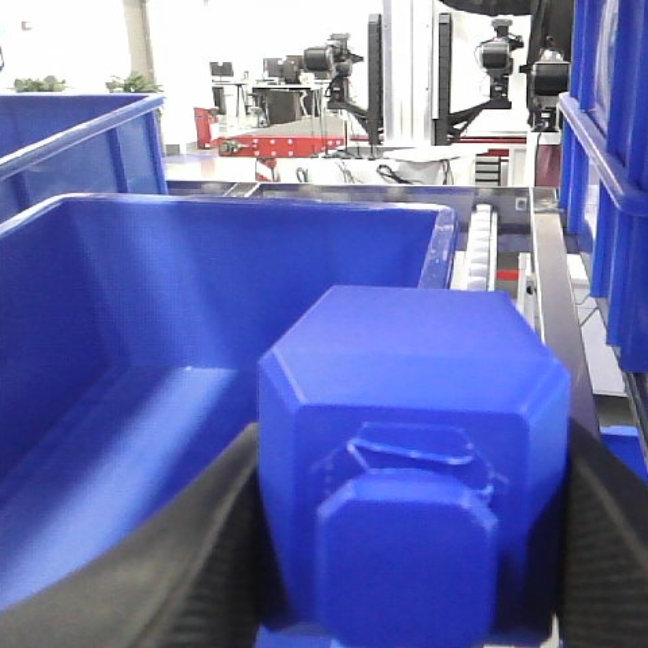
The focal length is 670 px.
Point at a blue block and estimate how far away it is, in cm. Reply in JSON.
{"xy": [413, 405], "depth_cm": 8.7}
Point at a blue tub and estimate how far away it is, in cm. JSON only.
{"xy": [128, 313], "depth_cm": 62.2}
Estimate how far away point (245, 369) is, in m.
0.635
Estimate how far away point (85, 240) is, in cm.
59.2
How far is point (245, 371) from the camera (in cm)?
63.4
